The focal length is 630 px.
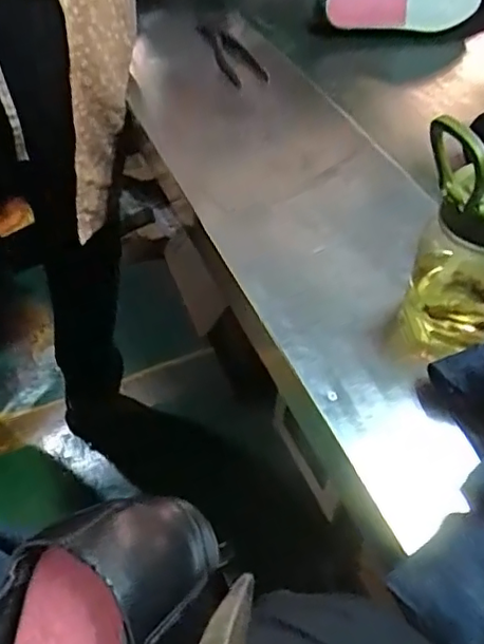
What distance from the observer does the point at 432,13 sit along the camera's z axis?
1.006 meters

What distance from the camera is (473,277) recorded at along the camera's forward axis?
53.6cm

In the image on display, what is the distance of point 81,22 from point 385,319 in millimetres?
453

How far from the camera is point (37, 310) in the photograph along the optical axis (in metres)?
1.608

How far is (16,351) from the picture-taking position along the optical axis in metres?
1.415

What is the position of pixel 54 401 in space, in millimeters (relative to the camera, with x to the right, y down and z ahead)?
(-406, 173, 1371)

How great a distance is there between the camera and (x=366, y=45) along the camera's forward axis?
3.296 ft

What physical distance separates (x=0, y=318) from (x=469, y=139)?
1.434 metres

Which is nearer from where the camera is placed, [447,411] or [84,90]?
[447,411]

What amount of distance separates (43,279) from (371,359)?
3.874 ft

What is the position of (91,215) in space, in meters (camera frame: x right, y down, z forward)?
(-0.208, -0.146, 0.875)

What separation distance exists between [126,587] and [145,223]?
156.6 cm

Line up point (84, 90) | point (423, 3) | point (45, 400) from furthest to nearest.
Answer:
point (45, 400) > point (423, 3) > point (84, 90)

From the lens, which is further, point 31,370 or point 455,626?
point 31,370

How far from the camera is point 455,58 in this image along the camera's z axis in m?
1.049

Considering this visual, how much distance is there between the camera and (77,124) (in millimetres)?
770

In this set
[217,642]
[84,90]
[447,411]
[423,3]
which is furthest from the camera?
[423,3]

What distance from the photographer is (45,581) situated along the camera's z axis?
246 millimetres

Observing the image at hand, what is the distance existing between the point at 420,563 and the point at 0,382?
1.159m

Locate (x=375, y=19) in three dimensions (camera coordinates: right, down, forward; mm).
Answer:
(206, -466, 976)

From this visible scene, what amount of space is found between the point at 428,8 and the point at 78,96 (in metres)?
0.596

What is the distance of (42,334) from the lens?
145.4 cm
